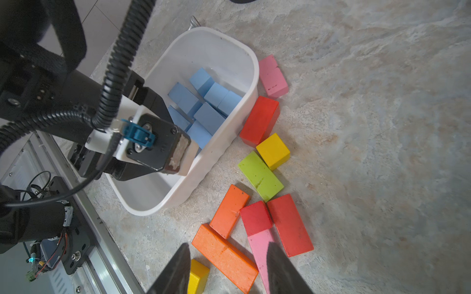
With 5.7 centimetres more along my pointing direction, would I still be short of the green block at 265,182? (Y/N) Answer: Y
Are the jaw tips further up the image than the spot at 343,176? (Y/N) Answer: N
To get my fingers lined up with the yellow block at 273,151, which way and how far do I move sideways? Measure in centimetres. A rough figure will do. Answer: 5 centimetres right
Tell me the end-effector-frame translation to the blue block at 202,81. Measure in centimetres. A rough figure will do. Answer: 4 centimetres left, 7 centimetres up and 22 centimetres forward
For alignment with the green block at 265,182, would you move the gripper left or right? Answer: right
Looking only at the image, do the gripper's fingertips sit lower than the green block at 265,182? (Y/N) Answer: Y
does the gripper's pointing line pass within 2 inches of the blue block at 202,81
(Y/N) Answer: N
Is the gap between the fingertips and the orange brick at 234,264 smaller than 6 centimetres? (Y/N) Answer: N
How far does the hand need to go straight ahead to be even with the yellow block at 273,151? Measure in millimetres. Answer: approx. 121 millimetres
